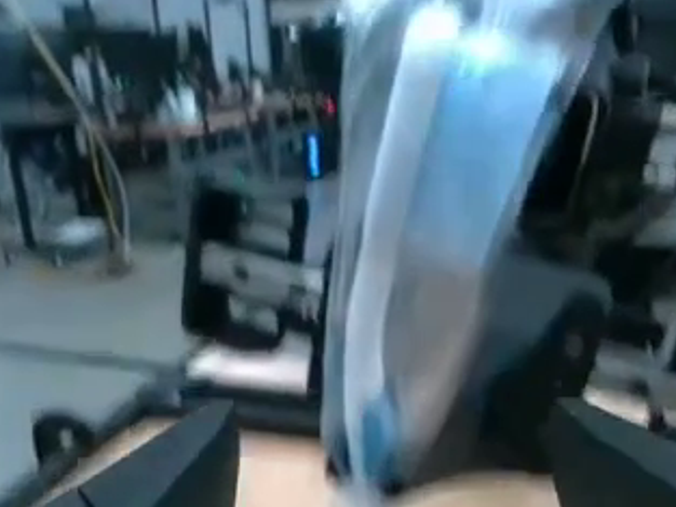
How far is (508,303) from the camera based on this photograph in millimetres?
179

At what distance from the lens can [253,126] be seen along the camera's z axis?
5.59 metres

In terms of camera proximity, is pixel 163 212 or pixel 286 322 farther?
pixel 163 212

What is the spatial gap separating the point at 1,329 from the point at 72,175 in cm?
178.8

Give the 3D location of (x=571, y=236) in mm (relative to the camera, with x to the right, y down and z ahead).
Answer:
(70, -5, 213)

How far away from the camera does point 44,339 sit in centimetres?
342.2

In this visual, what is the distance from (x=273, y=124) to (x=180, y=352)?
9.419 feet

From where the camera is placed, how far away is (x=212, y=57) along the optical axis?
17.761 ft

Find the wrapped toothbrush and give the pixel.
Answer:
[439,229]

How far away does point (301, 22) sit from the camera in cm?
554.8

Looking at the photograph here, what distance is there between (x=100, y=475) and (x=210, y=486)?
0.051ft

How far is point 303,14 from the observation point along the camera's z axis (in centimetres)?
553.8

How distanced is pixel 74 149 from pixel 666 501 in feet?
17.53

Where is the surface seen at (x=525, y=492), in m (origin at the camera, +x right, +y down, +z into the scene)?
(0.155, 0.198, 0.567)

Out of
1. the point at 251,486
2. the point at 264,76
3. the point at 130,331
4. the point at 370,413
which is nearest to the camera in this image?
the point at 370,413

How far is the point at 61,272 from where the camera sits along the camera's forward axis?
14.861 feet

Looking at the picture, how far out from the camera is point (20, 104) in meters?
4.59

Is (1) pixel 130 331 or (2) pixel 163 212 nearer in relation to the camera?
(1) pixel 130 331
